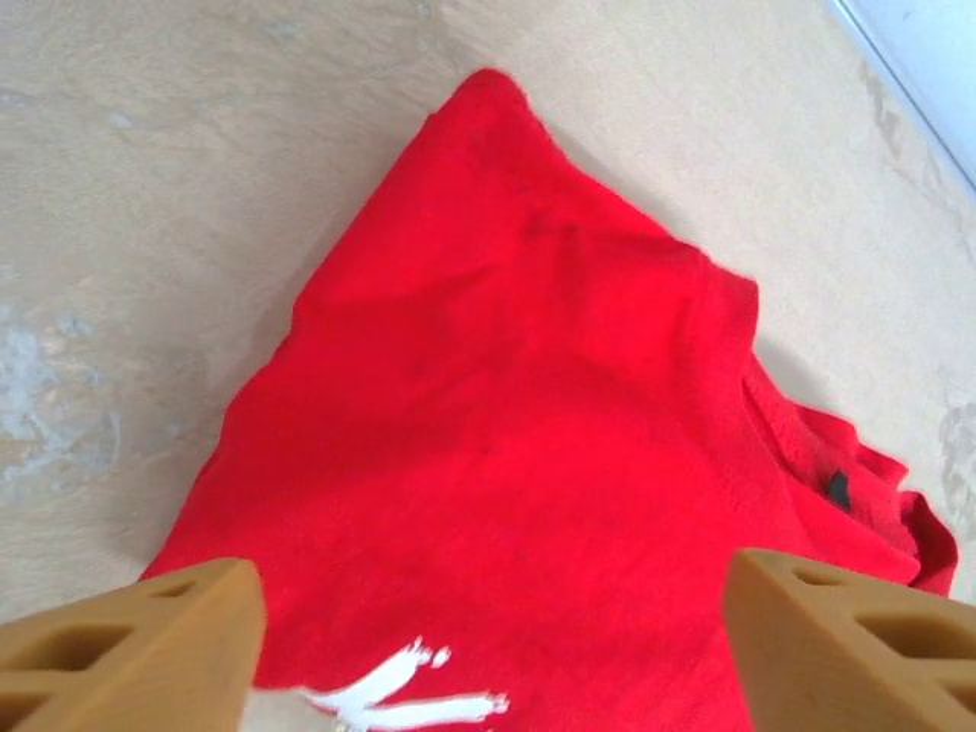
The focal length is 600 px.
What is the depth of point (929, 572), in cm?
23.2
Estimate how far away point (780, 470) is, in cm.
18.8
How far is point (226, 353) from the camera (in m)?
0.159
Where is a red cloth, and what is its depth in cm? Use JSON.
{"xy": [513, 438], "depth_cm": 14.7}
